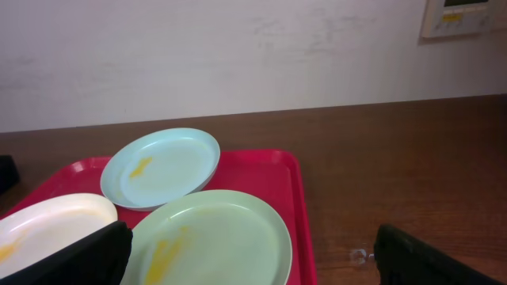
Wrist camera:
which closer to fingertip, the green plate @ (214, 237) or the tray @ (261, 170) The green plate is nearer.
